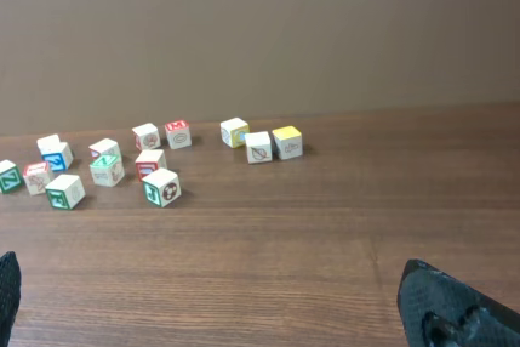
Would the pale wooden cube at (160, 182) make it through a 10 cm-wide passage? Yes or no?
yes
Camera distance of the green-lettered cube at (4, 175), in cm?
52.1 cm
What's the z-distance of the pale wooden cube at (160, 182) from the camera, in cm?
44.3 cm
